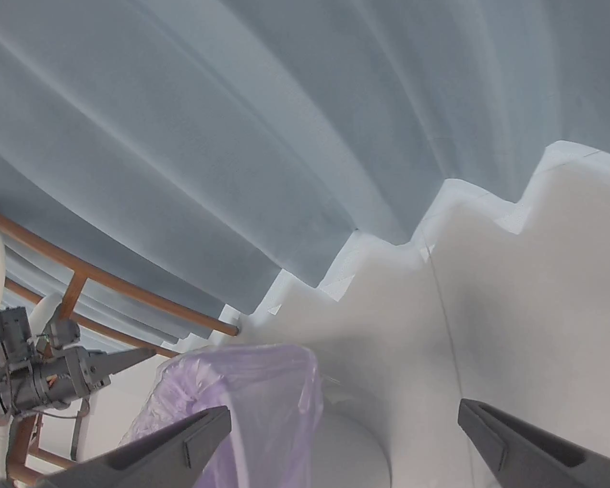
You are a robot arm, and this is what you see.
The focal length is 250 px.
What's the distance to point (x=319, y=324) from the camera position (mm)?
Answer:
448
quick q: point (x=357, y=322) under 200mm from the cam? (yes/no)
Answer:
no
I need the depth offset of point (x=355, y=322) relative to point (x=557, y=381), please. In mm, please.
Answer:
248
